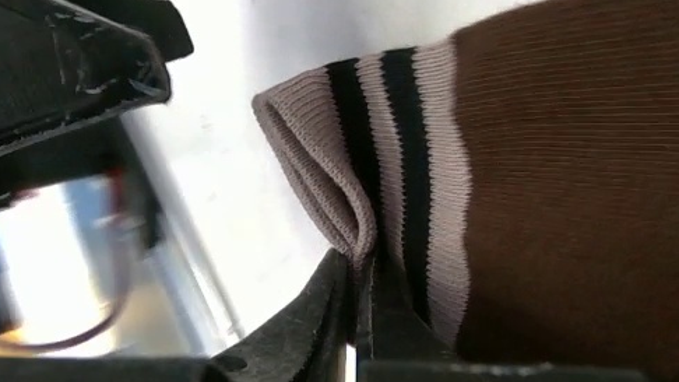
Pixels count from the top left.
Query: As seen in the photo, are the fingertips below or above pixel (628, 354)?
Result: above
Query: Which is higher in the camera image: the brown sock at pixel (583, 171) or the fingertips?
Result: the brown sock at pixel (583, 171)
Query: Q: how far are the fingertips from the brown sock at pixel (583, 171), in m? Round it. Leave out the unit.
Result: 0.08
